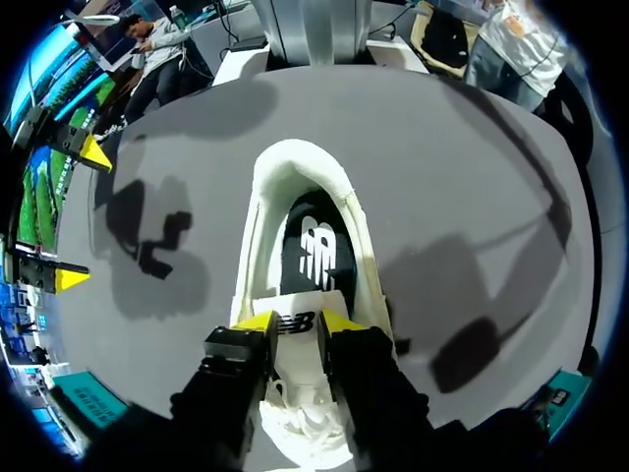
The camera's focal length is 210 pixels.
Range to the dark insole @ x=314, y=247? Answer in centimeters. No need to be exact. Depth: 16cm.
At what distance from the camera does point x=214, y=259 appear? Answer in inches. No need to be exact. The camera is 8in from point x=214, y=259.
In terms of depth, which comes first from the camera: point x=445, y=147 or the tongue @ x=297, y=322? The tongue @ x=297, y=322.
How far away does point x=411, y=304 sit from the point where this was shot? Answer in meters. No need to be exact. Somewhere near 0.18m.
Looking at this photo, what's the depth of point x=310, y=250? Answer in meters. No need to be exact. It's 0.16m away.
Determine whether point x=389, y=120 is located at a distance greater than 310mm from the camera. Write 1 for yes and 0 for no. 0
